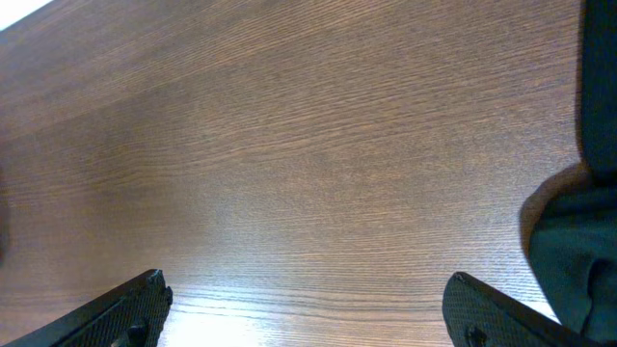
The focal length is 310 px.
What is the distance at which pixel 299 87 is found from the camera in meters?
0.292

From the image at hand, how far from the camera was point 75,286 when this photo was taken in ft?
1.508

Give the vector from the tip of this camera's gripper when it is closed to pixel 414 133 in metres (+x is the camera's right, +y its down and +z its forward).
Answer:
(0.091, -0.068, 0.166)

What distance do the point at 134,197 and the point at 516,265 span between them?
1.342 ft

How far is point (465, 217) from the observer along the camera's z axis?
0.254 m

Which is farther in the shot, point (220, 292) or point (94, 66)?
point (94, 66)

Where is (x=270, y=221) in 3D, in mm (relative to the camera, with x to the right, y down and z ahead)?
(-36, 50, 322)

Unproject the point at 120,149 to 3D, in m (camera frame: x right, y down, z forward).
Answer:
(-0.231, -0.028, 0.387)

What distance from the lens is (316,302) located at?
12.38 inches

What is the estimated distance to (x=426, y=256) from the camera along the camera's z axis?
0.270 meters

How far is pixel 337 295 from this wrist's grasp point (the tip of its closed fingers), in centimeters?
22.9

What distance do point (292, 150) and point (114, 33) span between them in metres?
0.265

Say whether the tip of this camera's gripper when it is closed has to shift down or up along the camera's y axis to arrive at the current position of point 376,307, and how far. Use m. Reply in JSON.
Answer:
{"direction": "down", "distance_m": 0.092}

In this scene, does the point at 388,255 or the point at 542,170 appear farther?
the point at 388,255

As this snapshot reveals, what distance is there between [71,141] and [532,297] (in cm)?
54.4

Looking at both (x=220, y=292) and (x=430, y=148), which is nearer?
(x=430, y=148)

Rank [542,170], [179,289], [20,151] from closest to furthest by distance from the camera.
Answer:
[542,170] → [179,289] → [20,151]

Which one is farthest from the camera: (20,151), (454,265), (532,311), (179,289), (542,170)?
(20,151)

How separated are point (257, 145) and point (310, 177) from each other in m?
0.064

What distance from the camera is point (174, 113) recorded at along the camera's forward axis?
349 millimetres

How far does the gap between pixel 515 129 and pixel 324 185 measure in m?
0.160

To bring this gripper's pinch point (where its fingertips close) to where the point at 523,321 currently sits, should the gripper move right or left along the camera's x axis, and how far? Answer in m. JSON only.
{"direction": "right", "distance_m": 0.045}

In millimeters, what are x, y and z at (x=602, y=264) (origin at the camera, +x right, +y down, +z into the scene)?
(211, 65, 221)

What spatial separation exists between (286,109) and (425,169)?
0.137 m

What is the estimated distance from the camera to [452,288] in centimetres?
9.1

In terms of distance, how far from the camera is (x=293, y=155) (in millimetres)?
303

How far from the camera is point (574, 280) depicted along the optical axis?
0.737 ft
